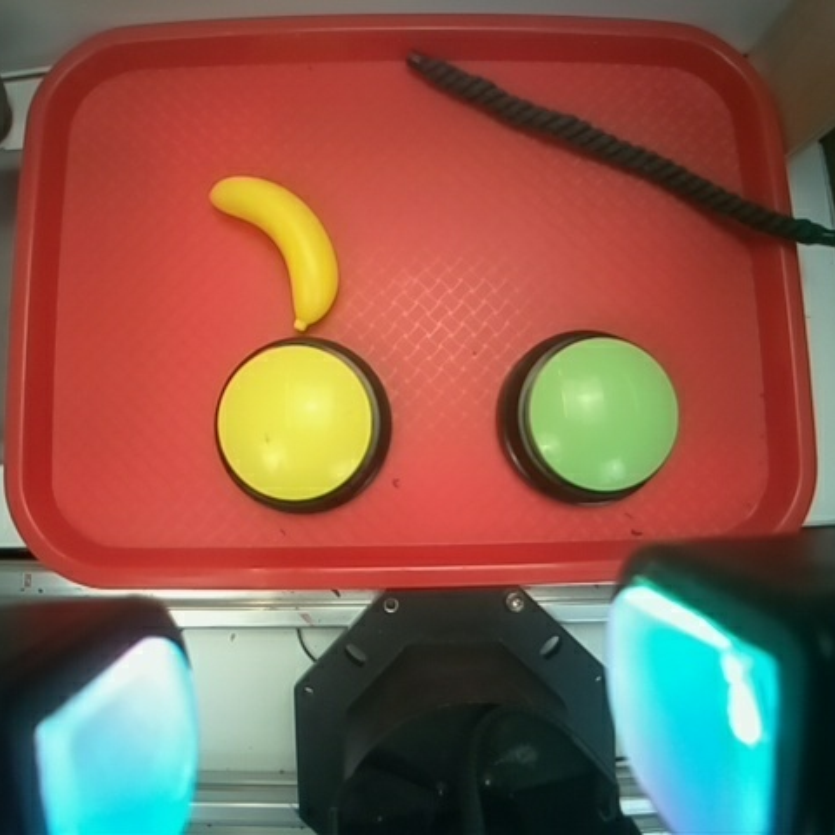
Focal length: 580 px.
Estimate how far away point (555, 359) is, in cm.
28.7
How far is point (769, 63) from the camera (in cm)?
31.4
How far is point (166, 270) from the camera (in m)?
0.319
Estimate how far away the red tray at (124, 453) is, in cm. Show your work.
Physical span: about 43.7 cm
Edge pixels: (13, 302), (801, 302)
Span in the image = 801 - 13 = 788 px
Depth = focal length * physical span / span in the image = 580 * 43.7 / 788 = 32.2 cm
